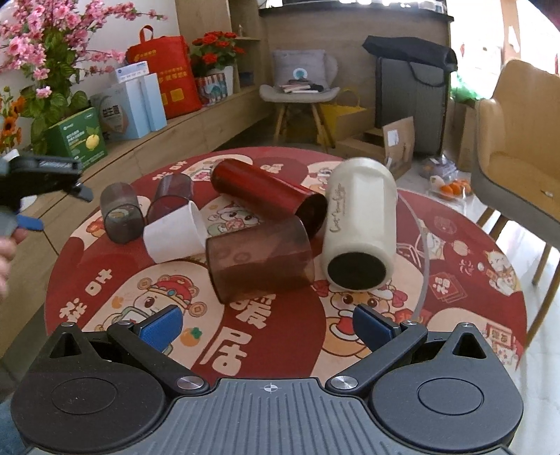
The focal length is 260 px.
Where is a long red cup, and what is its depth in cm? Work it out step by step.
Location: (266, 192)
Endpoints: (259, 214), (277, 177)
Apparent size = √((277 - 259)² + (214 - 177)²) = 41 px
True size ≈ 5.0 cm
Distance = focal length × true size / apparent size = 260 × 5.0 / 41 = 31.7 cm
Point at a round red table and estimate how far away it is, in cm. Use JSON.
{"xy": [105, 280], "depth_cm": 28.1}
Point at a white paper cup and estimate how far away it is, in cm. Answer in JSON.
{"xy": [175, 236], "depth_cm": 26.6}
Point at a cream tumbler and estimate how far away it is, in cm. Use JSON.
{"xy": [360, 227], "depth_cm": 20.9}
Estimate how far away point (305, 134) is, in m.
1.689
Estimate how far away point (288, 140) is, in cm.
168.8
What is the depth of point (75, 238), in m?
0.364
